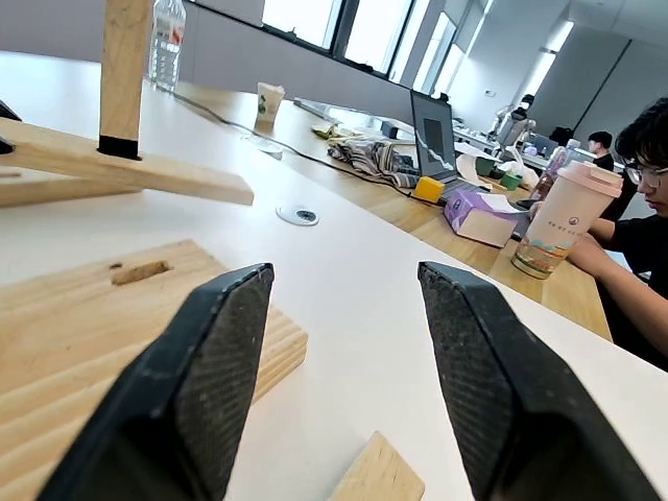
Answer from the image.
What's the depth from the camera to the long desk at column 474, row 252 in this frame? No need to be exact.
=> 569mm
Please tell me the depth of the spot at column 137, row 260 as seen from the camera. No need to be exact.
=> 220mm
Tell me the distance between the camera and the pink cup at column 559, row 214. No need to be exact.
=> 496mm
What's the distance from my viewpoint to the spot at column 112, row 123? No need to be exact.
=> 263mm
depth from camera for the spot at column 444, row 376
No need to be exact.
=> 82mm
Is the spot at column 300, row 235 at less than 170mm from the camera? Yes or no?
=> No
